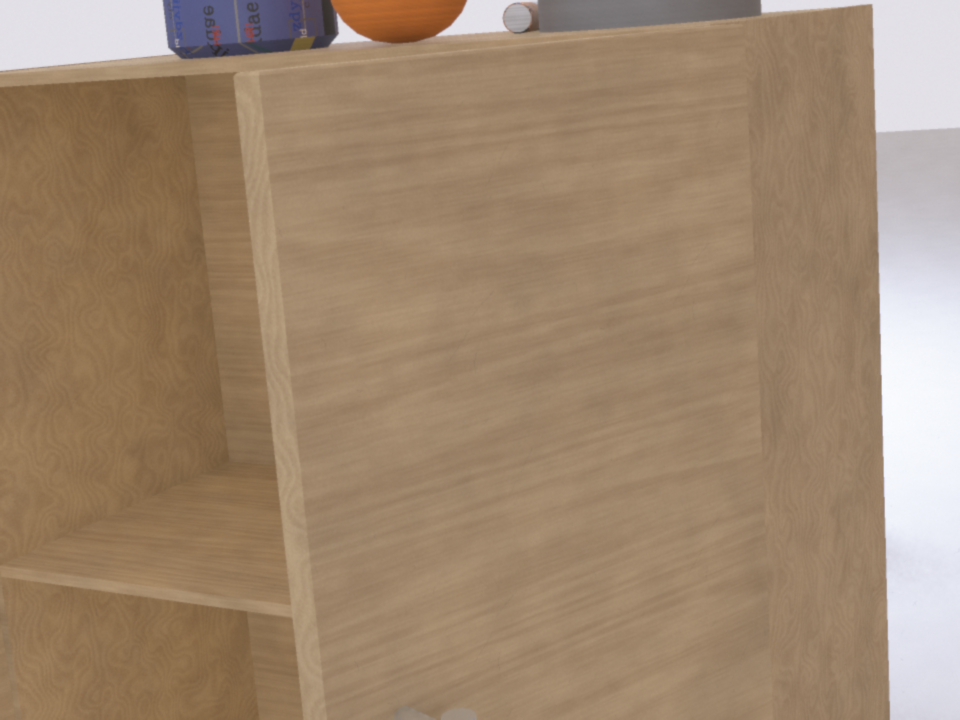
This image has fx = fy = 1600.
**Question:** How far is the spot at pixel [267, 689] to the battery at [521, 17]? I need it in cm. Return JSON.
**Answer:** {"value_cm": 51.5}

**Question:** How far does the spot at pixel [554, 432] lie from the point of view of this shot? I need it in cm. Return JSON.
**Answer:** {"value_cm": 54.9}

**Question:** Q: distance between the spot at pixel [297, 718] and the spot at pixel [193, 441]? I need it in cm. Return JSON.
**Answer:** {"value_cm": 20.2}

